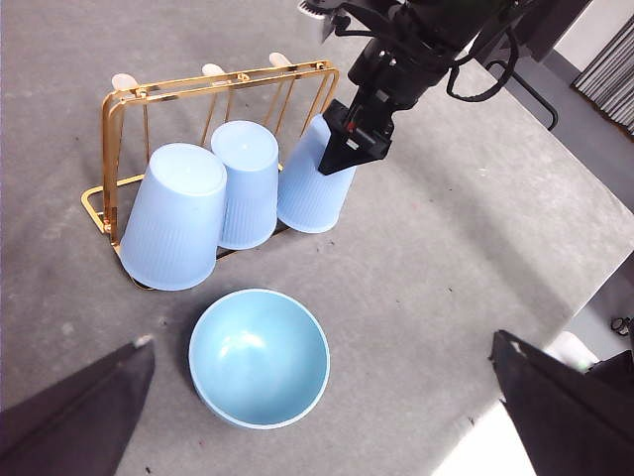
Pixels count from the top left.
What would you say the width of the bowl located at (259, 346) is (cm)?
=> ~11.9 centimetres
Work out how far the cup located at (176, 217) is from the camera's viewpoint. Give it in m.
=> ~0.339 metres
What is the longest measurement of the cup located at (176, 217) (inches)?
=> ~5.1 inches
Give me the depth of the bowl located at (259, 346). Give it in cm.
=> ~42.8 centimetres
